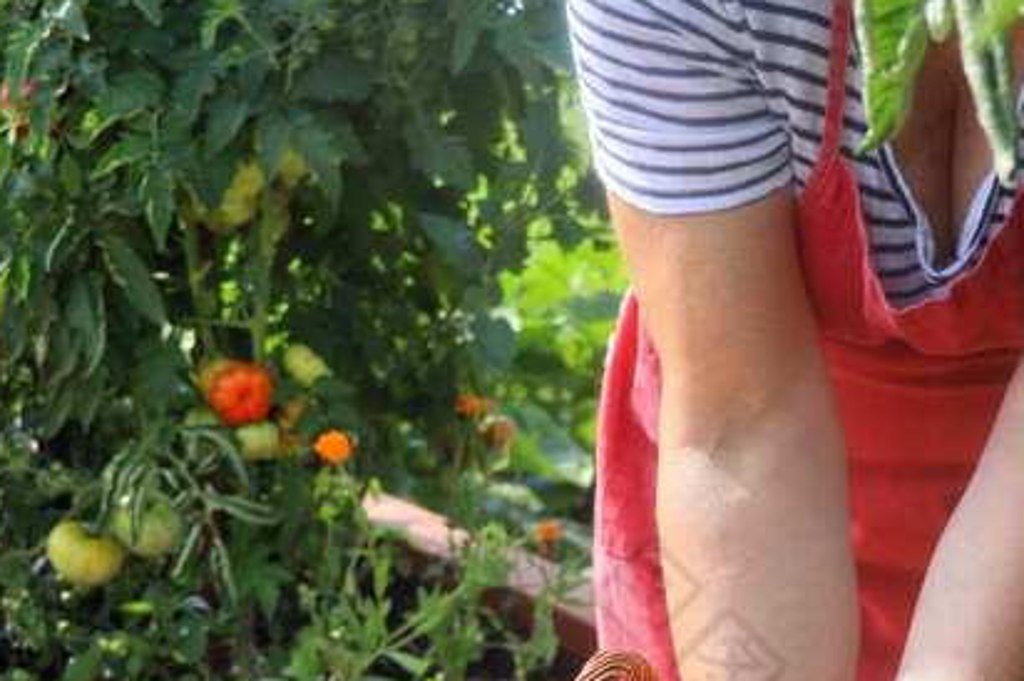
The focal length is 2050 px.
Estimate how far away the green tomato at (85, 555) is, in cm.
225.8
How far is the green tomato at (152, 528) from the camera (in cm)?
223.4
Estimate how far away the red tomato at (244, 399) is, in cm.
230.3
